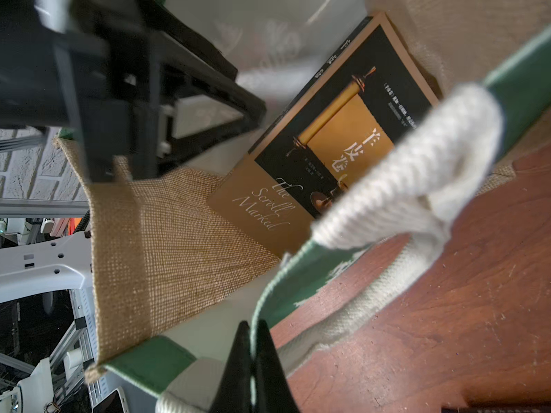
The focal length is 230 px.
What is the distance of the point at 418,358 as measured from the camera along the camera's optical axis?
0.24 metres

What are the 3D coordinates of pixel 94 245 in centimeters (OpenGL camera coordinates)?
(-11.6, -2.4, -14.0)

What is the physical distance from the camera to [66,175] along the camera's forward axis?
53.7 centimetres

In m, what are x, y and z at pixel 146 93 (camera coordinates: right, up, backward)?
(-0.069, 0.056, -0.117)

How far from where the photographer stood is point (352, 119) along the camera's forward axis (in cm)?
19.7

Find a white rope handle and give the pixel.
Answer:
[410, 178]

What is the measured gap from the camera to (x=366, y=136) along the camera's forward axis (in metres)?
0.21

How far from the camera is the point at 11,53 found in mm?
89

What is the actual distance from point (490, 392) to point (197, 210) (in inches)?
11.94

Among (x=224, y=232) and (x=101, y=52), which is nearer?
(x=101, y=52)

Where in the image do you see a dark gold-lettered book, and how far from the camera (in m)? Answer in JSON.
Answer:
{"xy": [329, 143], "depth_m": 0.208}

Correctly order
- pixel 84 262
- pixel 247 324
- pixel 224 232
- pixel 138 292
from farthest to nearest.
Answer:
pixel 84 262 → pixel 224 232 → pixel 138 292 → pixel 247 324

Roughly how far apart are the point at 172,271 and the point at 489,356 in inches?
11.11

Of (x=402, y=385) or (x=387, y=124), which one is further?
(x=402, y=385)

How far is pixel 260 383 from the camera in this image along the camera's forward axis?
0.212ft

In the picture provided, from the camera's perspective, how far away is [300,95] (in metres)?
0.19

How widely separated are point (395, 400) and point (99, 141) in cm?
34.2

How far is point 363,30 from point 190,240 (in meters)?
0.20

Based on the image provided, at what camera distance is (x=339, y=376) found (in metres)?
0.28
